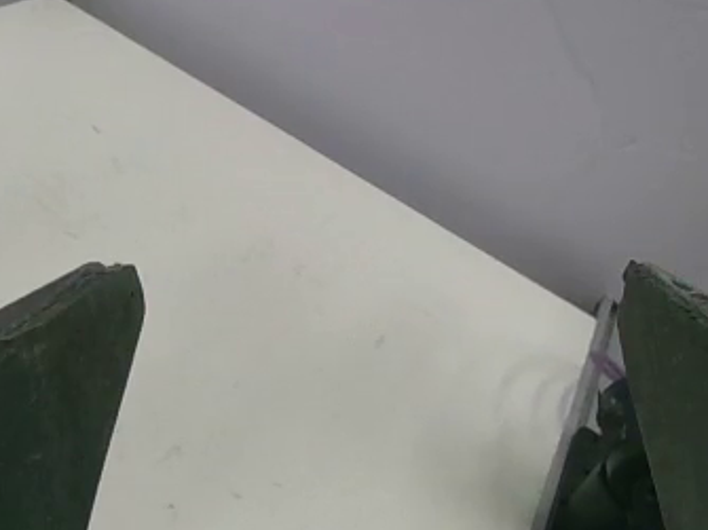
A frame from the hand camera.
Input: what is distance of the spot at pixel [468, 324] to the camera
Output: about 75.4 cm
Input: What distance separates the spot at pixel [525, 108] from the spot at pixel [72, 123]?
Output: about 43.4 cm
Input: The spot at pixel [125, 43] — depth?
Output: about 89.3 cm
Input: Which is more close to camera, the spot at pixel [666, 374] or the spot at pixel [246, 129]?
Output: the spot at pixel [666, 374]
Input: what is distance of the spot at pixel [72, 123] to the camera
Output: about 75.8 cm
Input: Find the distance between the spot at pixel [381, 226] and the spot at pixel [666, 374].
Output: about 69.4 cm
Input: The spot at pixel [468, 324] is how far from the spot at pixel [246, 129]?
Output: about 30.6 cm
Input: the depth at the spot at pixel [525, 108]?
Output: about 81.4 cm
